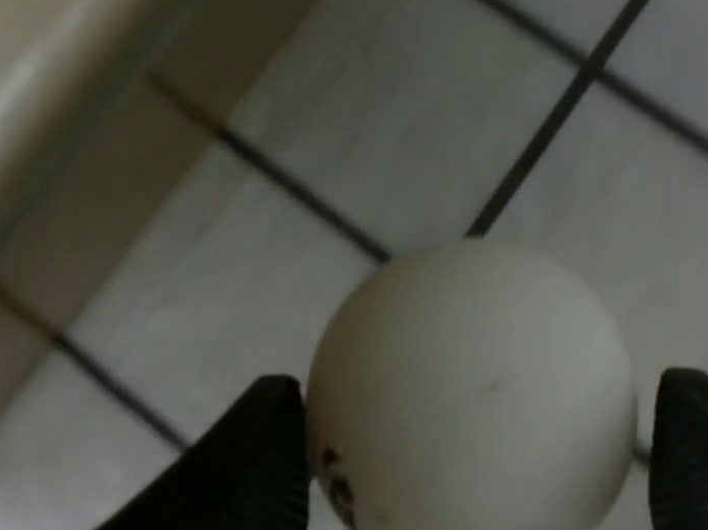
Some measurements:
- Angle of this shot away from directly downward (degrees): 14
